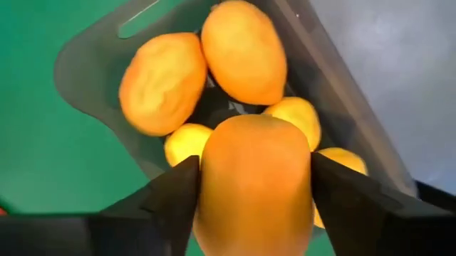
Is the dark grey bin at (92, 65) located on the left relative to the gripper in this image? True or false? True
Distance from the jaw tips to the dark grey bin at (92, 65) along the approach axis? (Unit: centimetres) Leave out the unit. 11.9
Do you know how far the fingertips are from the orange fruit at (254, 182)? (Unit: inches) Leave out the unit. 1.1
